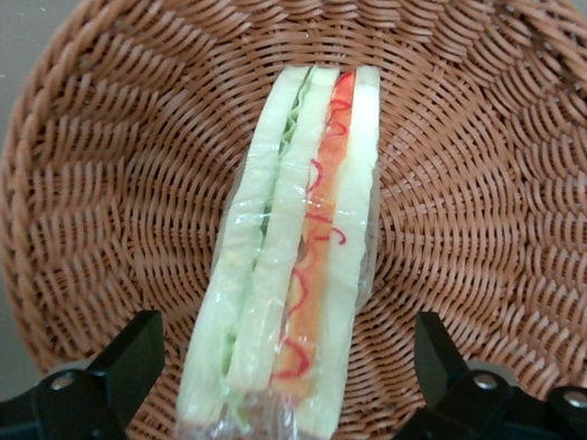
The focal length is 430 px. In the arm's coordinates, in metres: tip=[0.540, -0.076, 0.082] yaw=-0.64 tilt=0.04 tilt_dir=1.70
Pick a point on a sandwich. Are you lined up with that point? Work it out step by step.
Sandwich: at (299, 264)
Where the gripper would land: (292, 318)
Offset right in the picture: about 0.005 m
Offset up in the picture: about 0.029 m
Picture right, in the arm's axes = (cos(yaw), sin(yaw)) = (cos(-0.64), sin(-0.64)) = (0.802, -0.597)
Picture up, in the arm's axes = (-sin(yaw), cos(yaw)) = (0.597, 0.802)
Move = offset right * picture right + offset up * picture up = 0.005 * (0.802, -0.597) + 0.029 * (0.597, 0.802) = (0.021, 0.020) m
Goal = tip + move = (0.540, -0.076) + (0.021, 0.020) = (0.561, -0.056) m
Length of the move = sqrt(0.021^2 + 0.020^2) = 0.029 m
Lined up (within 0.02 m)? 0.029 >= 0.02, so no
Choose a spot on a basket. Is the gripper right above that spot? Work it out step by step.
Basket: at (520, 186)
Where the gripper would land: (292, 318)
Offset right in the picture: about 0.114 m
Offset up in the picture: about 0.038 m
Picture right, in the arm's axes = (cos(yaw), sin(yaw)) = (cos(-0.64), sin(-0.64)) = (0.802, -0.597)
Picture up, in the arm's axes = (-sin(yaw), cos(yaw)) = (0.597, 0.802)
Move = offset right * picture right + offset up * picture up = 0.114 * (0.802, -0.597) + 0.038 * (0.597, 0.802) = (0.114, -0.038) m
Goal = tip + move = (0.540, -0.076) + (0.114, -0.038) = (0.654, -0.114) m
Length of the move = sqrt(0.114^2 + (-0.038)^2) = 0.120 m
Lined up (within 0.02 m)? 0.120 >= 0.02, so no
